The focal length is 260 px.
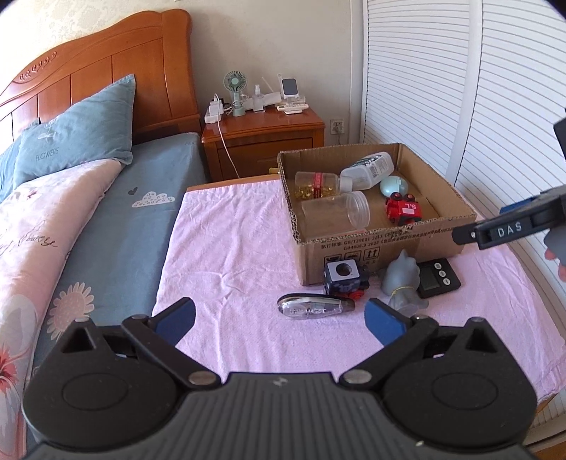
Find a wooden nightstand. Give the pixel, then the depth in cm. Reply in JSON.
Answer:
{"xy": [265, 141], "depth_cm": 94.8}

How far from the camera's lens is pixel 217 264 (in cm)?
36.2

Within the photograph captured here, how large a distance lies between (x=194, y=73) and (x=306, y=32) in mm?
573

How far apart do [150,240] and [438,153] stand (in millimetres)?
909

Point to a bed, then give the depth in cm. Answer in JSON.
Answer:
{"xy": [116, 219], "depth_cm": 60.2}

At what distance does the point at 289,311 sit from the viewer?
27.6cm

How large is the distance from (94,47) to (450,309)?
150.8 cm

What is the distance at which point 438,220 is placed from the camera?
27.1 cm

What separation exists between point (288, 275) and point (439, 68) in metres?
0.815

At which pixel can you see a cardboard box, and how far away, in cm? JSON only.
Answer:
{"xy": [385, 244], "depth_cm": 28.6}

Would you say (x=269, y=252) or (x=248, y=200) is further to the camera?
(x=248, y=200)

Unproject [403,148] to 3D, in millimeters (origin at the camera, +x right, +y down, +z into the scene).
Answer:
(243, -174, 453)

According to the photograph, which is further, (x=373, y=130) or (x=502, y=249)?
(x=373, y=130)

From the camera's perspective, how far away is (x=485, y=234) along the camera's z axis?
0.500ft

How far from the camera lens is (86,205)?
23.69 inches

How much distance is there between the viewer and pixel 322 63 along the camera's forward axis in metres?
1.099

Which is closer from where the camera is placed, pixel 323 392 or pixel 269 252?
pixel 323 392

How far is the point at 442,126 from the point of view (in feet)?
2.253

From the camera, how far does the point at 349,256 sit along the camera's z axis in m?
0.290

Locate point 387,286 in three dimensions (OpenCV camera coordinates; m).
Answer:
(0.125, 0.056, 0.282)

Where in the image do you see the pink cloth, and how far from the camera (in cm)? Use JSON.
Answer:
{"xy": [233, 248], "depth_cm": 38.2}

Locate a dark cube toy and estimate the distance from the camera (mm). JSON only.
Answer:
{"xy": [345, 279], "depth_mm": 268}
